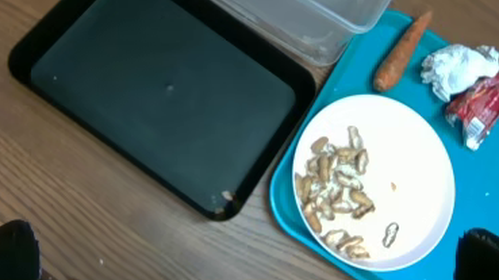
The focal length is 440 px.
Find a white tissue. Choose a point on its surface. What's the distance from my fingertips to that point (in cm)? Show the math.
Where the fingertips would meet: pixel (244, 246), depth ~ 9.5 cm
White tissue: pixel (456, 66), depth ~ 51.1 cm
Forward = object depth - fingertip depth = 51.1 - 9.5 = 41.6 cm
Right of the fingertips ~ 24.4 cm
Down from the fingertips ~ -6.2 cm
Total distance = sqrt(forward**2 + right**2 + down**2) = sqrt(41.6**2 + 24.4**2 + (-6.2)**2) = 48.6 cm
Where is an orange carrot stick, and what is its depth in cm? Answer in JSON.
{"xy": [392, 66], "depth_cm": 50.8}
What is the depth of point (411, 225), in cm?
47.8
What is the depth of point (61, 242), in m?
0.414
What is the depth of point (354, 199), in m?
0.467
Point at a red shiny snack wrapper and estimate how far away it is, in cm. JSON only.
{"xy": [478, 107], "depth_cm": 51.5}
